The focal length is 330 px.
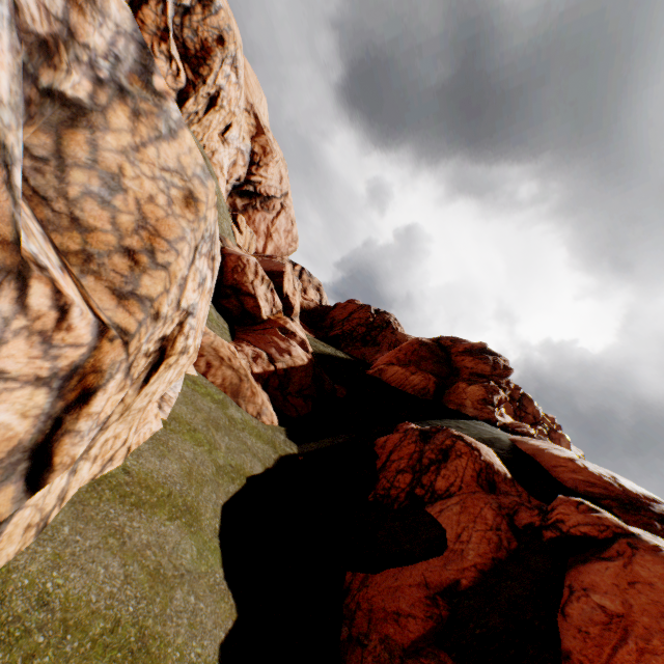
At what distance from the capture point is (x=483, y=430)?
2028 cm

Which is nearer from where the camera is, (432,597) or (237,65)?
(432,597)

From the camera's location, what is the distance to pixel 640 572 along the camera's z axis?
28.1 ft

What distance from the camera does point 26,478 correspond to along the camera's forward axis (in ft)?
14.4

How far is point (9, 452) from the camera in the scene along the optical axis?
4059mm

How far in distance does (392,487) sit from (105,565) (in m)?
10.1

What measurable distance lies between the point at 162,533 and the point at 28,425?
16.4 ft

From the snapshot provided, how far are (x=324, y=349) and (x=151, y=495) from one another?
100ft

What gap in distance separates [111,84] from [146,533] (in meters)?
8.57

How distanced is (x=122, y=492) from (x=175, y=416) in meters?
3.67

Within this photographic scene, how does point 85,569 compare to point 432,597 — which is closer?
point 85,569

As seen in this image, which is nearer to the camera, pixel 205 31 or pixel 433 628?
pixel 433 628

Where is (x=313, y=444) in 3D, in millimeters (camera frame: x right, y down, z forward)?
(-943, 5844, 17234)

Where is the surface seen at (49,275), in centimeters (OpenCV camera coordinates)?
(-318, -64, 373)

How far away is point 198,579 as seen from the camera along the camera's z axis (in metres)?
7.61

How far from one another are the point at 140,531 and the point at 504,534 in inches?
425

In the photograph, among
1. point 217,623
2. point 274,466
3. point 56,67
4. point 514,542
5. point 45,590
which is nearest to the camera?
point 56,67

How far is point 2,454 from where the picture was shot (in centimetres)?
399

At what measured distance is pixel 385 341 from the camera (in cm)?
4944

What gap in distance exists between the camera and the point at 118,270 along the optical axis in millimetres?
4953

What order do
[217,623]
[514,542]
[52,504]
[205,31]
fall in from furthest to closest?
[205,31]
[514,542]
[217,623]
[52,504]

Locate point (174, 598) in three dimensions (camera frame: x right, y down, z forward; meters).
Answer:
(-3.25, 5.51, 6.87)

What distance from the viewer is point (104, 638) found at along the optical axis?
550 cm
